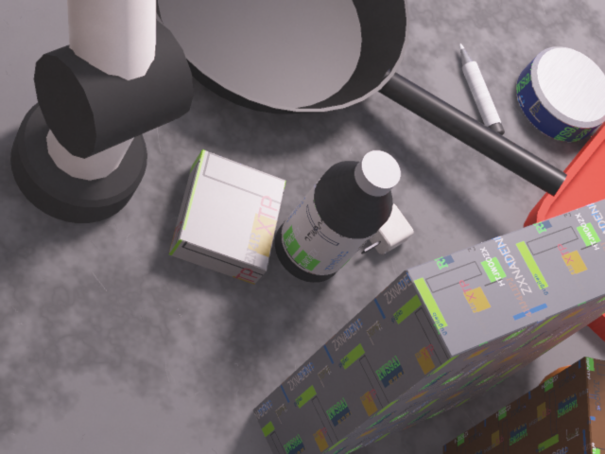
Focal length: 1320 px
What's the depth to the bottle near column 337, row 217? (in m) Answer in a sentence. Relative to the camera, the bottle near column 337, row 217 sits at a depth of 0.952 m.
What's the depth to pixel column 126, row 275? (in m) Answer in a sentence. The camera sees pixel column 126, row 275 at a depth of 0.977 m.
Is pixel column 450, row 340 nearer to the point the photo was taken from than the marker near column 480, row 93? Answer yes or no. Yes
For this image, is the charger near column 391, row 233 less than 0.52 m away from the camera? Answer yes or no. No
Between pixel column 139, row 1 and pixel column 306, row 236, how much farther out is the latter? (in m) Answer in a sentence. Depth-wise, pixel column 306, row 236 exceeds pixel column 139, row 1 by 0.154 m.
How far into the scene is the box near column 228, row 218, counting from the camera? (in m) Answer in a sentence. The picture puts the box near column 228, row 218 at a depth of 0.998 m.
